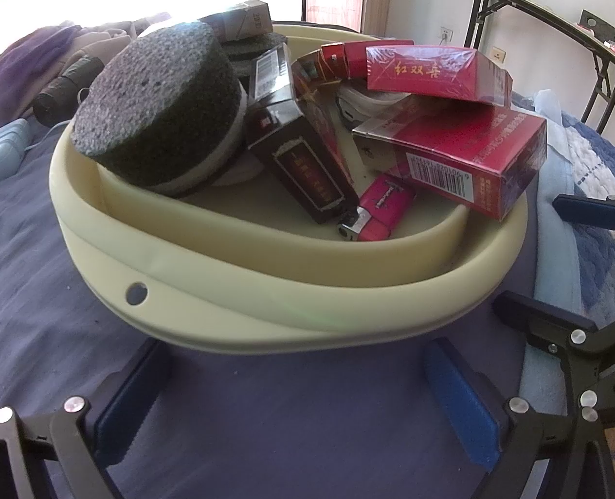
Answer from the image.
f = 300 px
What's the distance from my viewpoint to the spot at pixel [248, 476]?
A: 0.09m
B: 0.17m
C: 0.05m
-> A
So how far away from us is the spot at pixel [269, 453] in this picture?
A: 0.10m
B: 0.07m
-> A
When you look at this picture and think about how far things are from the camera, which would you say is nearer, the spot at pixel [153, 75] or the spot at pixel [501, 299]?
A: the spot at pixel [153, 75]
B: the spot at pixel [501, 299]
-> A
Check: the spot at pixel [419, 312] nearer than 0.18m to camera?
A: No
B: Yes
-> B
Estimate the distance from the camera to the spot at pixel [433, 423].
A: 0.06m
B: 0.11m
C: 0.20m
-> B
